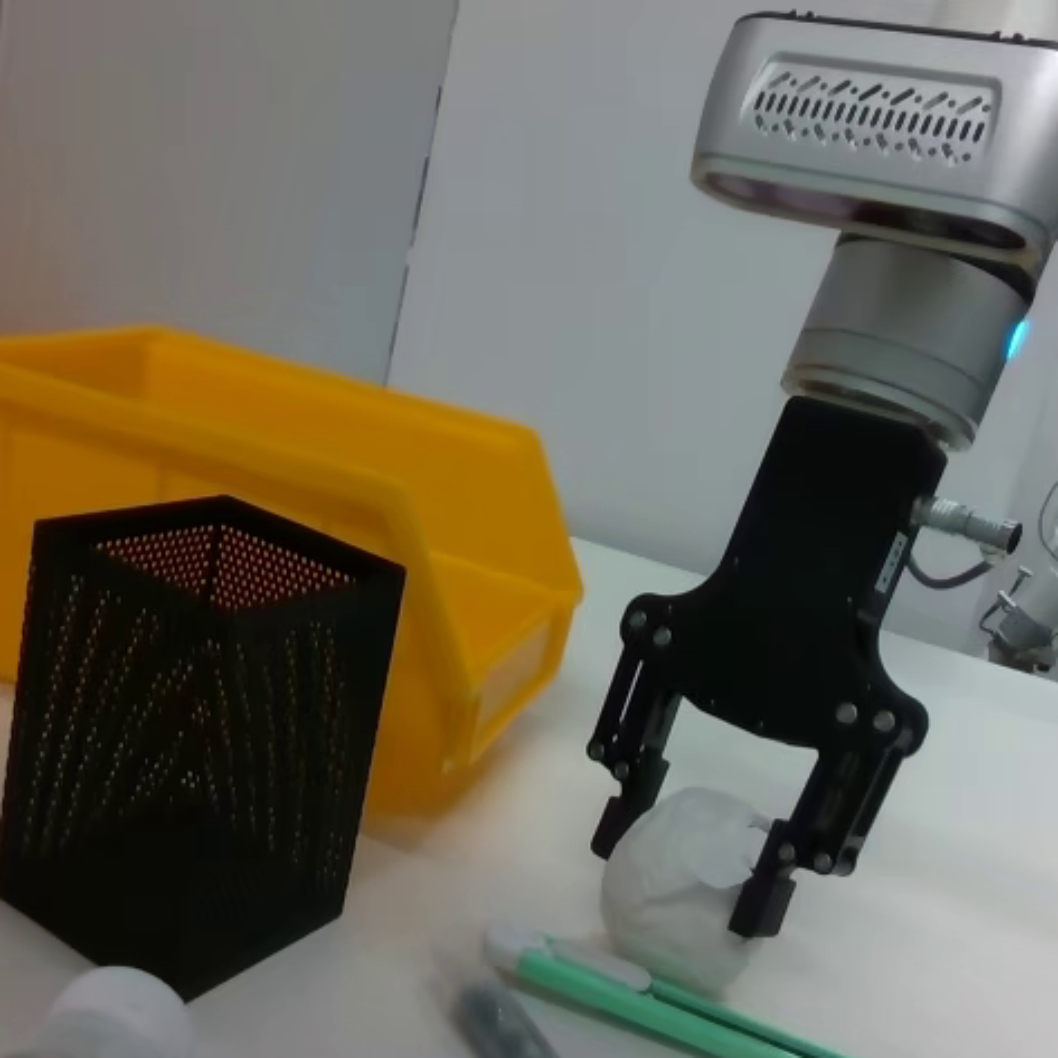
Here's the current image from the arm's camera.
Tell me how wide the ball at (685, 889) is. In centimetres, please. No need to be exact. around 4 cm
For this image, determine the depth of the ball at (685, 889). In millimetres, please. around 383 mm
